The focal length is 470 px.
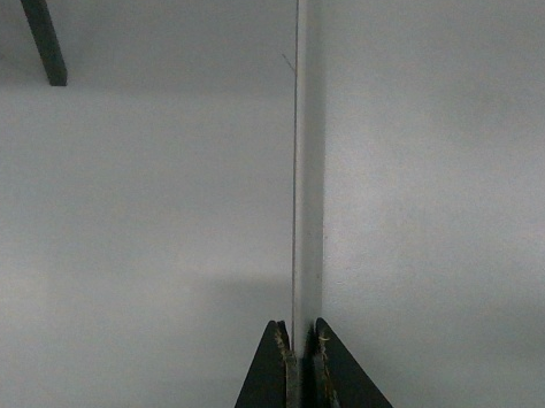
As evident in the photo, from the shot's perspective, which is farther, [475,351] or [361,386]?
[475,351]

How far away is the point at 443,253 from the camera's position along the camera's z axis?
0.359 feet

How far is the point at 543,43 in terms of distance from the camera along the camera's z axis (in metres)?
0.13

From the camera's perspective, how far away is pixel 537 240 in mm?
117

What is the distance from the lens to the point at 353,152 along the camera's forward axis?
0.12 m

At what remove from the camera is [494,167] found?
0.12 meters

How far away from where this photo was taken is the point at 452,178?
11.5cm

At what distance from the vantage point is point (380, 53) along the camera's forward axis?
0.12 m

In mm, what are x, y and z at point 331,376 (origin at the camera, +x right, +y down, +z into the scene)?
(10, 29, 78)

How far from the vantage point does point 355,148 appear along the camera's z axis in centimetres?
12.1

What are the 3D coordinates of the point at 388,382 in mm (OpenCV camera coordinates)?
(26, 40, 104)

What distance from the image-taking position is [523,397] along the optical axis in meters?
0.11

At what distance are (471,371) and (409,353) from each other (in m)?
0.01

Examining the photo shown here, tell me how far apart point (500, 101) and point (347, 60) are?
0.131ft

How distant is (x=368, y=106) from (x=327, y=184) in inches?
0.90

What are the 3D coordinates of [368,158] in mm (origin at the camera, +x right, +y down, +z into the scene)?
(24, -11, 118)

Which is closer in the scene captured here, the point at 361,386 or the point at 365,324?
the point at 361,386

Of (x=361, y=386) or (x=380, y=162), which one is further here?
(x=380, y=162)

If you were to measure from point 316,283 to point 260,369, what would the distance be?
0.05m
